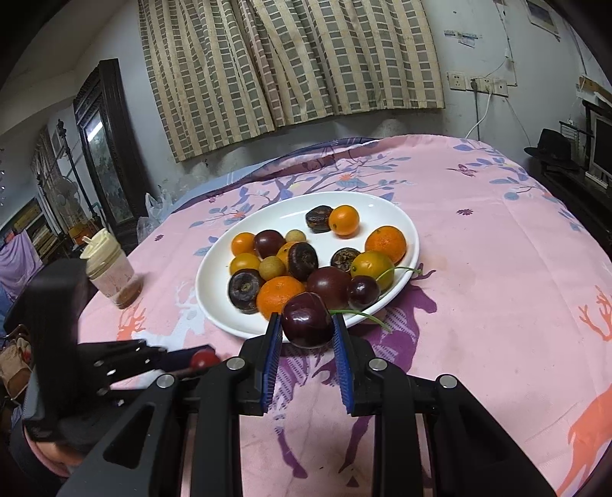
The actual distance between the surface at (422,222) and the surface at (435,422) is close to 282 mm.
The distance between the lens and the surface at (150,352) is 152 mm.
From the viewpoint of this photo, the surface at (435,422) is 54 mm away.
Of the two, the surface at (240,69) and the surface at (152,110), the one nearest the camera is the surface at (240,69).
The estimated distance from the surface at (240,69) to the surface at (152,110) is 750 mm.
Between the surface at (422,222) and the surface at (326,445), the one lying at greater depth is the surface at (422,222).
